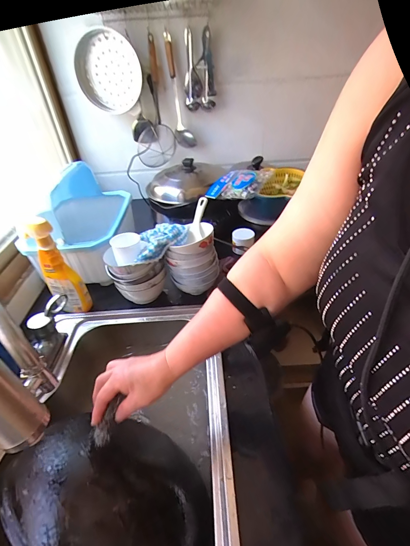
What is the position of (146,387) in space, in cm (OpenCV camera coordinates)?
(-8.2, 16.0, 39.3)

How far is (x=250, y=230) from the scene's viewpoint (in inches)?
35.87

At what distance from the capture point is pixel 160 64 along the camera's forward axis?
1002 mm

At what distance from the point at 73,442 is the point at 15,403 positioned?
0.430ft

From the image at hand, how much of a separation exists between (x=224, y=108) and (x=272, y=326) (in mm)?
979

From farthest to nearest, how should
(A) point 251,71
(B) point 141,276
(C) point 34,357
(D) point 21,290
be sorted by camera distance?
(A) point 251,71 > (D) point 21,290 > (B) point 141,276 > (C) point 34,357

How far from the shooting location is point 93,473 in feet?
1.233

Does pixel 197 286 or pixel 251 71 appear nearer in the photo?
pixel 197 286

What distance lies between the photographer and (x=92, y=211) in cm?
101.1

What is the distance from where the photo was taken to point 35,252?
711mm

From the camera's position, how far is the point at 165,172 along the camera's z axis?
1114mm

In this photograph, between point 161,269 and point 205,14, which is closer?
point 161,269

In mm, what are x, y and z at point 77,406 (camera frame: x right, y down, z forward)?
(-309, 322, 678)

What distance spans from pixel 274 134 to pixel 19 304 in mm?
1089

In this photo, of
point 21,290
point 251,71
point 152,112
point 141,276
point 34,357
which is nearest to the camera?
point 34,357

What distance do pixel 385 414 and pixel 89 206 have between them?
100.3 cm

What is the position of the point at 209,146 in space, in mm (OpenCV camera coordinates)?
(20, -516, 1142)

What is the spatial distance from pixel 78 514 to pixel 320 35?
1452 millimetres

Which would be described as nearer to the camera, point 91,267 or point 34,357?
point 34,357

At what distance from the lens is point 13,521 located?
0.339 meters

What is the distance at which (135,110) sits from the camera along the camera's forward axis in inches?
41.12

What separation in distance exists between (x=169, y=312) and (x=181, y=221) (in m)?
0.394

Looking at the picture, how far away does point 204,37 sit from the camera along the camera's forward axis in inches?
37.07
